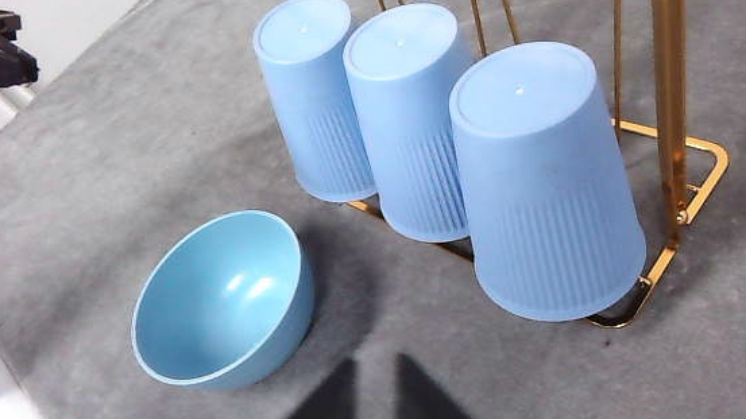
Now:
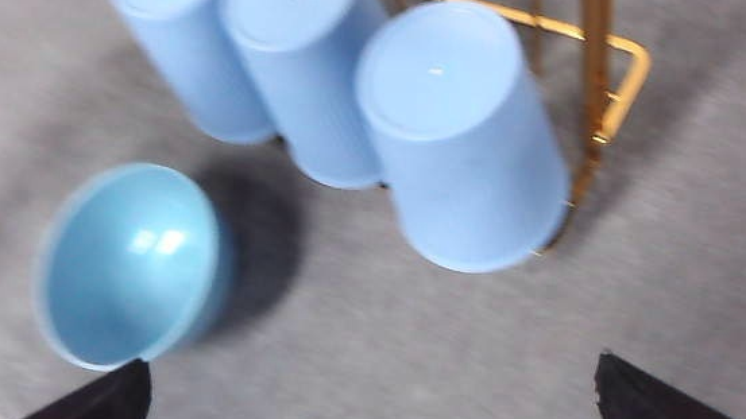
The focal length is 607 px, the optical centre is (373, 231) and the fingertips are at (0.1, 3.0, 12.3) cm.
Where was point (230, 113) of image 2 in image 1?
[333, 169]
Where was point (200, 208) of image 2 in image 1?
[291, 254]
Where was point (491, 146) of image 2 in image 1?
[567, 153]
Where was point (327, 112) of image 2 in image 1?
[418, 146]
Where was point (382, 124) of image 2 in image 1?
[466, 125]
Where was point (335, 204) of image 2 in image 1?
[415, 269]
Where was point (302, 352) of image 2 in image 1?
[362, 406]
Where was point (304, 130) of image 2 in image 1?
[395, 165]
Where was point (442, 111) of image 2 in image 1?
[522, 116]
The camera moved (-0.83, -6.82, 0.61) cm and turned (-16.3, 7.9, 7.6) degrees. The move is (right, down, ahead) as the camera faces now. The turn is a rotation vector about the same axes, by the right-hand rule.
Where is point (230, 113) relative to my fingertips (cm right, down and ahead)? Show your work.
In image 1: (333, 169)
Lens distortion: small
Corrected for the turn = (333, 169) rotated by (16.3, -7.9, -7.6) degrees = (220, -6)
Disparity in y = -6 - 113 = -119 px
Pixels from centre = -6 - 231 = -237 px
Depth = (focal length · move down - pixels from centre · move ahead) / disparity = (607 · (-6.82) - (-237) · 0.61) / (-119) = (-4139.74 - (-144.57)) / (-119) = -3995.17 / (-119) = 33.6 cm
Right of the camera = (x - centre x) · depth / focal length = (230 - 373) · 33.6 / 607 = -7.9 cm
Down from the camera = (y - centre y) · depth / focal length = (113 - 231) · 33.6 / 607 = -6.5 cm
From the fingertips = (right, down, depth) - fingertips = (-7.9, -6.5, 33.6) - (0.1, 3.0, 12.3) = (-8.0, -9.5, 21.3) cm
Would closing now pinch that exact spot? no
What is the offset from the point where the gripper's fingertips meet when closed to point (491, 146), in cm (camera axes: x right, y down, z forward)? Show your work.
In image 1: (567, 153)
Lens distortion: small
Corrected for the turn = (567, 153) rotated by (16.3, -7.9, -7.6) degrees = (466, -50)
Disparity in y = -50 - 146 = -196 px
Pixels from centre = -50 - 231 = -281 px
Depth = (focal length · move down - pixels from centre · move ahead) / disparity = (607 · (-6.82) - (-281) · 0.61) / (-196) = (-4139.74 - (-171.41)) / (-196) = -3968.33 / (-196) = 20.2 cm
Right of the camera = (x - centre x) · depth / focal length = (491 - 373) · 20.2 / 607 = 3.9 cm
Down from the camera = (y - centre y) · depth / focal length = (146 - 231) · 20.2 / 607 = -2.8 cm
From the fingertips = (right, down, depth) - fingertips = (3.9, -2.8, 20.2) - (0.1, 3.0, 12.3) = (3.8, -5.8, 7.9) cm
Would closing now pinch that exact spot? no
